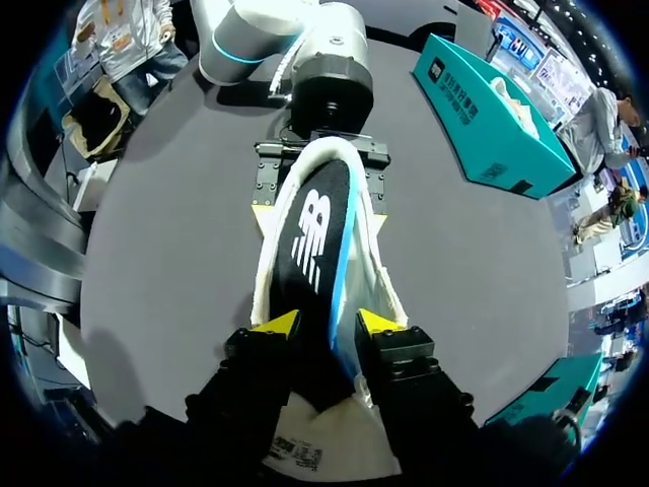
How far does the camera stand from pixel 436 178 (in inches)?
11.29

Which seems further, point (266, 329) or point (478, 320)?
point (478, 320)

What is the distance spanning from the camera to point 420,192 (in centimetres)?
27.1

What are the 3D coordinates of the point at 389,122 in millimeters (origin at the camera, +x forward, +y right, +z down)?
(319, 102, -188)

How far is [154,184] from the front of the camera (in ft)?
0.733

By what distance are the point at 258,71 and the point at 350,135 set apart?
0.341 metres

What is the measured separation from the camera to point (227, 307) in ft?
0.620

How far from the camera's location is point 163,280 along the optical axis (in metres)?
0.185

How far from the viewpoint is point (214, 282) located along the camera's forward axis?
7.71 inches

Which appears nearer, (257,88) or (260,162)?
(260,162)

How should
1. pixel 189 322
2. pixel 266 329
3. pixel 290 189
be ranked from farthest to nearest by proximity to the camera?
pixel 189 322 → pixel 290 189 → pixel 266 329

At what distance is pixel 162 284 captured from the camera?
18.4cm

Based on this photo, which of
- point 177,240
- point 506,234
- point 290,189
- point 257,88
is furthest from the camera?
point 257,88

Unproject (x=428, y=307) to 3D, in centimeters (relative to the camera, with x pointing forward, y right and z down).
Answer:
(21.5, 11.2, 8.4)

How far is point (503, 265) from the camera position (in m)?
0.251

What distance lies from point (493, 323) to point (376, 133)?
13.06 inches

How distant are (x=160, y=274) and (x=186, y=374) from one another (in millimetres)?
116

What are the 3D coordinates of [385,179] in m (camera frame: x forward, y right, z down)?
(0.270, 0.074, -0.072)

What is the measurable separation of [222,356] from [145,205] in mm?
219

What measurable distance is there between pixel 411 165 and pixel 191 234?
30.4cm

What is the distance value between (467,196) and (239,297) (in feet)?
1.126

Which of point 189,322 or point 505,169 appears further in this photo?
point 505,169

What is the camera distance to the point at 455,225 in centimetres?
26.1
